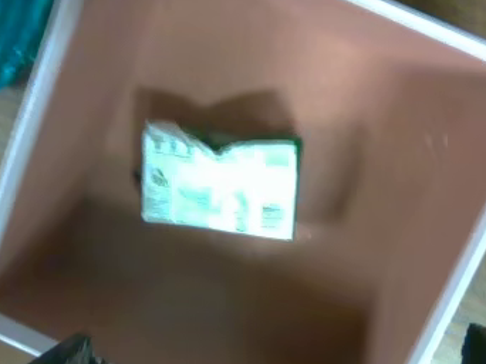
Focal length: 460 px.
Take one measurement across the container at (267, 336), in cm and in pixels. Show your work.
True size ≈ 20.2 cm
Opposite edges: (24, 98), (466, 287)
Size in pixels = √((466 - 24)² + (287 - 98)²) = 481 px
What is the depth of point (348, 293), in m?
0.283
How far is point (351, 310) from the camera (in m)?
0.284
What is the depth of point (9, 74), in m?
0.270
